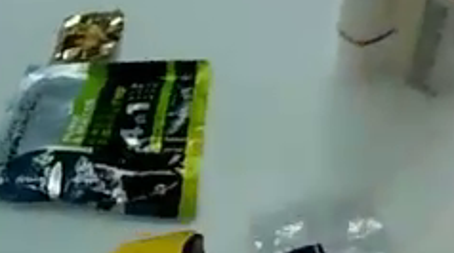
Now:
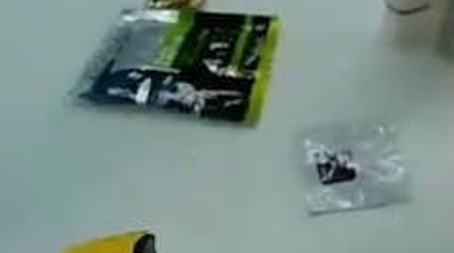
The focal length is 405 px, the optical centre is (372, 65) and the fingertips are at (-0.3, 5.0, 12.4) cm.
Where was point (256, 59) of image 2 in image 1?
[184, 123]
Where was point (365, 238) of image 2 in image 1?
out of view
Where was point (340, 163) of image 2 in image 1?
out of view
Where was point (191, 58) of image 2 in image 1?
[106, 129]
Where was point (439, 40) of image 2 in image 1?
[410, 73]
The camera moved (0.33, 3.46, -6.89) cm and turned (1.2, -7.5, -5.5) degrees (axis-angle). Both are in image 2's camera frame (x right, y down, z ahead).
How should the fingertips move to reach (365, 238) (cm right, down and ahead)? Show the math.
In image 1: out of view, so can't triangulate
Depth ≈ 21.4 cm
Right of the camera ≈ -0.4 cm
Down from the camera ≈ 9.8 cm
From the fingertips = (right, down, depth) - fingertips = (-0.4, 9.8, 21.4) - (-0.3, 5.0, 12.4) = (-0.1, 4.8, 9.0) cm
If I closed now, would that point be between the fingertips? no
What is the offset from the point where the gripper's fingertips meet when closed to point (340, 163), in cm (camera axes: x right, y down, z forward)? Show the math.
In image 1: out of view, so can't triangulate
Depth ≈ 24.8 cm
Right of the camera ≈ -2.0 cm
Down from the camera ≈ 6.2 cm
From the fingertips = (right, down, depth) - fingertips = (-2.0, 6.2, 24.8) - (-0.3, 5.0, 12.4) = (-1.7, 1.2, 12.4) cm
If I closed now, would that point be between the fingertips? no
